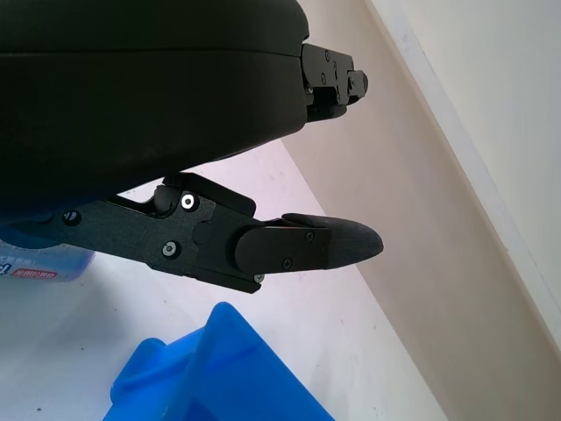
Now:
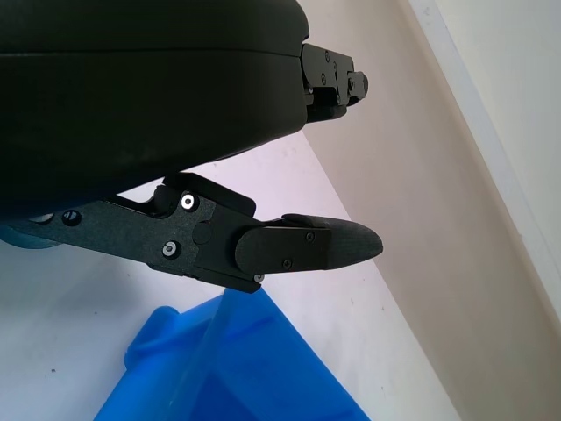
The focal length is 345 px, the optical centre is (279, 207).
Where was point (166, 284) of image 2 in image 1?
[152, 316]
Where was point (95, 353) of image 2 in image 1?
[81, 389]
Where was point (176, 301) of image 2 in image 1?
[162, 332]
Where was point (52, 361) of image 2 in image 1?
[37, 401]
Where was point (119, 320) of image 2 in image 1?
[105, 355]
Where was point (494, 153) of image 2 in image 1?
[476, 171]
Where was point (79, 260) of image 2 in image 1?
[66, 297]
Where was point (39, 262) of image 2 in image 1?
[26, 302]
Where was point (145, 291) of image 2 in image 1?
[132, 325]
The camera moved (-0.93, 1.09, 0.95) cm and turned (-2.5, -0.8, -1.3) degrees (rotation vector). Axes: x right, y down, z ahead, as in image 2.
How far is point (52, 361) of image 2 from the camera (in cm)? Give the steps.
Match in image 1: (37, 401)
Lens distortion: small
Corrected for the turn = (37, 401) rotated by (2.5, 0.8, 1.3) degrees = (45, 375)
Shift in y = 375 − 361 = 14 px
Pixels from centre = 375 − 207 = 168 px
Depth = (focal length × move down − pixels from centre × move ahead) / shift = (345 × 1.09 − 168 × 0.95) / 14 = (376.05 − 159.6) / 14 = 216.45 / 14 = 15.5 cm
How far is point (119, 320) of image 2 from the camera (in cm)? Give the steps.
Match in image 1: (105, 355)
Lens distortion: small
Corrected for the turn = (105, 355) rotated by (2.5, 0.8, 1.3) degrees = (111, 333)
Shift in y = 333 − 320 = 13 px
Pixels from centre = 333 − 207 = 126 px
Depth = (focal length × move down − pixels from centre × move ahead) / shift = (345 × 1.09 − 126 × 0.95) / 13 = (376.05 − 119.7) / 13 = 256.35 / 13 = 19.7 cm
